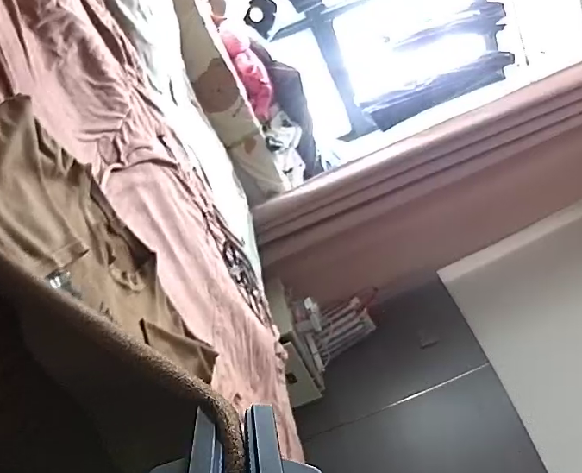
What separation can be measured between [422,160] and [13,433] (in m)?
1.962

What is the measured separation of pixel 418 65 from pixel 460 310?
1216 millimetres

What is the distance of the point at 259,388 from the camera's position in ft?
3.629

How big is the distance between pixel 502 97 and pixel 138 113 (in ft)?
5.359

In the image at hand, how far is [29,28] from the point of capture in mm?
725

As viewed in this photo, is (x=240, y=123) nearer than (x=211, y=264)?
No

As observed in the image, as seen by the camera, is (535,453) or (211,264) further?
(535,453)

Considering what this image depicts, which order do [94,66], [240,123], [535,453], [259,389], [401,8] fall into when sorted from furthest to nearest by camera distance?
1. [401,8]
2. [240,123]
3. [535,453]
4. [259,389]
5. [94,66]

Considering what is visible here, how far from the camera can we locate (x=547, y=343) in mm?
2064

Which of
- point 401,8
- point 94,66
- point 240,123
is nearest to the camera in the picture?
point 94,66

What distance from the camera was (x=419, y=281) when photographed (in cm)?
251.8

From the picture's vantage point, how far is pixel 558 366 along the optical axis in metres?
1.969

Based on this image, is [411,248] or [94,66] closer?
[94,66]

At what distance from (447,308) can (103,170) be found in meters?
1.950

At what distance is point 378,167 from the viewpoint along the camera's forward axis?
2.075 metres

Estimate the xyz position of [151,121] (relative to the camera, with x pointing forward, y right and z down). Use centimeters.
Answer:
(115.4, -31.1, -26.5)

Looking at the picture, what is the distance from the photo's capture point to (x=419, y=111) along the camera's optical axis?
251.8 cm

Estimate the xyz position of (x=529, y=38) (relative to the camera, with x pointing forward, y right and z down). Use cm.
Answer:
(251.3, 130.3, -107.2)

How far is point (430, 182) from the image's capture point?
2.150m

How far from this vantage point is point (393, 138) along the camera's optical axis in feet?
7.016

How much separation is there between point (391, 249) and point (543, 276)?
77.9cm

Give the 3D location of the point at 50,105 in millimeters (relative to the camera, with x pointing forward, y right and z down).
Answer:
(694, -342, -195)

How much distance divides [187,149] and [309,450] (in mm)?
1400
